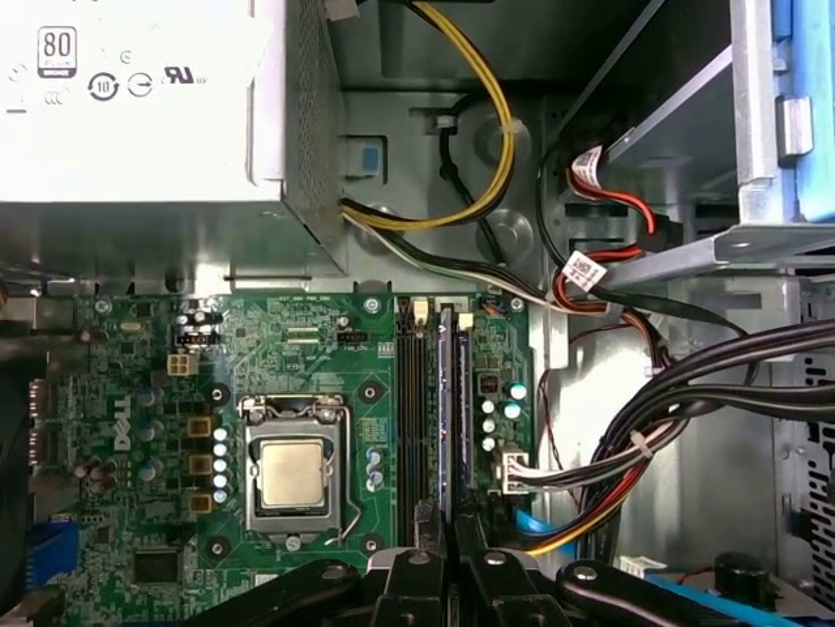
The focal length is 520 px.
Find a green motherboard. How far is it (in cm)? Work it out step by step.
Position in the image: (154, 418)
Edges: (47, 462), (494, 453)
Apparent span = √((494 - 47)² + (462 - 453)²) = 447 px
Actual span ≈ 21.7 cm
Depth = focal length · actual span / apparent span = 520 · 21.7 / 447 = 25.2 cm
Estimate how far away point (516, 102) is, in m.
0.274
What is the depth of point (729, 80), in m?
0.139
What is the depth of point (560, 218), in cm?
27.0
